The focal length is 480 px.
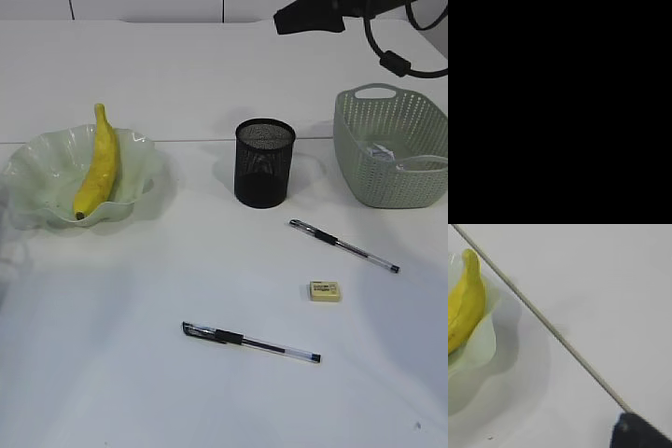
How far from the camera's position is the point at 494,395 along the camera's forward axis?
44.3cm

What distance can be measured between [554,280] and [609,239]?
0.09m

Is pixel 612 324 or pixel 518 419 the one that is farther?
pixel 612 324

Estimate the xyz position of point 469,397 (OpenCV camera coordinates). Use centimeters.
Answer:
(-8.4, 5.8, 44.0)

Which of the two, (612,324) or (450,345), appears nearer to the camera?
(450,345)

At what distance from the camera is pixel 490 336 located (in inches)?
16.72

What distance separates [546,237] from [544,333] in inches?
6.16

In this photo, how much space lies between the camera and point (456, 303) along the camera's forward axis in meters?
0.44

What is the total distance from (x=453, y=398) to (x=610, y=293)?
0.20 m

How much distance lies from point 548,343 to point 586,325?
0.04 metres

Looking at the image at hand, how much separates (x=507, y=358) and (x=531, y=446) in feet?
0.32

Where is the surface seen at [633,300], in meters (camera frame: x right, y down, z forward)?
(0.076, -0.038, 0.521)

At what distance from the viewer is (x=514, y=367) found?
46.3cm

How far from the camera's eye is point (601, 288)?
1.748ft

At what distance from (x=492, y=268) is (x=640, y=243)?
0.17 metres

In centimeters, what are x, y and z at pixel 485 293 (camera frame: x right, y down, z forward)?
(-7.1, -4.1, 45.1)

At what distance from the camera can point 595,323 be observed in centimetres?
50.1

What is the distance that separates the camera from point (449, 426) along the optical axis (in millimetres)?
420

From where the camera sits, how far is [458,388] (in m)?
0.45

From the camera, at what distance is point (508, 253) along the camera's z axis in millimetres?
575
